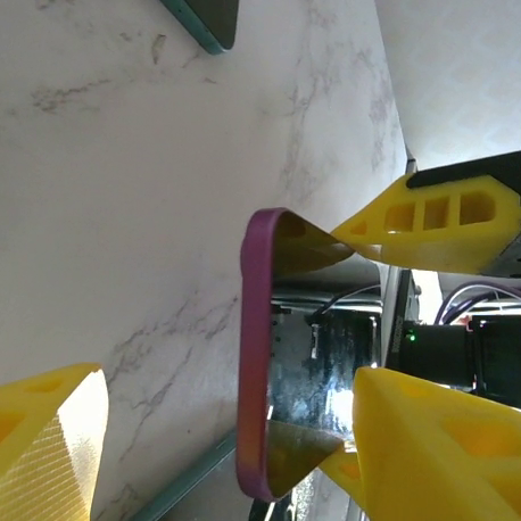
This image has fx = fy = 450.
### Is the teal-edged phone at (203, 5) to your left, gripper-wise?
Yes

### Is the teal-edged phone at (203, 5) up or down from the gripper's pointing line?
Move the gripper up.

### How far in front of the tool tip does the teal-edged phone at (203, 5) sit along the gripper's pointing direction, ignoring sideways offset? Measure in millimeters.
About 131 mm along the axis.

